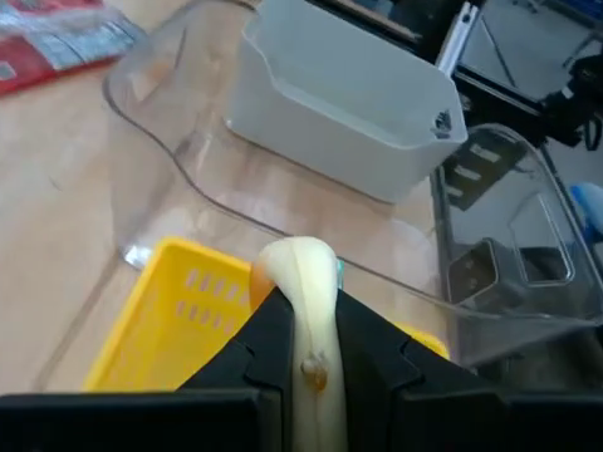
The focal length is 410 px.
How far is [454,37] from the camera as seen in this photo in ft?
1.841

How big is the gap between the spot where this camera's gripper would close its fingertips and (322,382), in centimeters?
3.2

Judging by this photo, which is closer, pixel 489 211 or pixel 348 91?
pixel 489 211

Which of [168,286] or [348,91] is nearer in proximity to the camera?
[168,286]

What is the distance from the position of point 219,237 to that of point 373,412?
0.726 ft

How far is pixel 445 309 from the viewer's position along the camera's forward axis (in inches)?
12.40

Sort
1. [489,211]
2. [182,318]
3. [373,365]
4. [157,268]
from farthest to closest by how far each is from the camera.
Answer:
1. [489,211]
2. [182,318]
3. [157,268]
4. [373,365]

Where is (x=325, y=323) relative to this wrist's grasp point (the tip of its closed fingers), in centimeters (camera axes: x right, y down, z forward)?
(0.4, 0.1, -2.2)

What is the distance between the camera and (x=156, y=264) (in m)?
0.179

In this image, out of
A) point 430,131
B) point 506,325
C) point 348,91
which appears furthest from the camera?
point 348,91

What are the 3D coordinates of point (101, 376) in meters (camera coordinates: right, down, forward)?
(-0.074, 0.056, 0.144)

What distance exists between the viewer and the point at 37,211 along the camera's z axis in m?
0.229

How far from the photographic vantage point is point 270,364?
0.213 ft

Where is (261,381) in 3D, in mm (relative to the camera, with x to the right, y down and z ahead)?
(-6, 23, 60)

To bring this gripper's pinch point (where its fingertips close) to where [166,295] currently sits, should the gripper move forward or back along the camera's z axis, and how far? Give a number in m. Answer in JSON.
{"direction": "forward", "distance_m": 0.090}

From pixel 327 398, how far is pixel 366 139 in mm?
274

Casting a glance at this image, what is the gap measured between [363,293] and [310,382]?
0.742 ft

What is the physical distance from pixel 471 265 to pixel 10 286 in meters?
0.298

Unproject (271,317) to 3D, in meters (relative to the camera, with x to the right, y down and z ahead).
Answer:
(-0.006, 0.019, 0.085)

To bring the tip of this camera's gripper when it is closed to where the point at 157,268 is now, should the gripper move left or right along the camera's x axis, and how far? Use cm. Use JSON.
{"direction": "left", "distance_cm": 6.7}

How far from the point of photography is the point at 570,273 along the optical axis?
23.6 cm

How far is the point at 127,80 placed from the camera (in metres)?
0.181

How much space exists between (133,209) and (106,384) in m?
0.137

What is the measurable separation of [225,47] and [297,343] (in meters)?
0.436

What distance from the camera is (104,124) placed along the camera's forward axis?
0.977ft

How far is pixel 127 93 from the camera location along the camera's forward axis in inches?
7.24

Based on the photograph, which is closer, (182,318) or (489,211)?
(182,318)
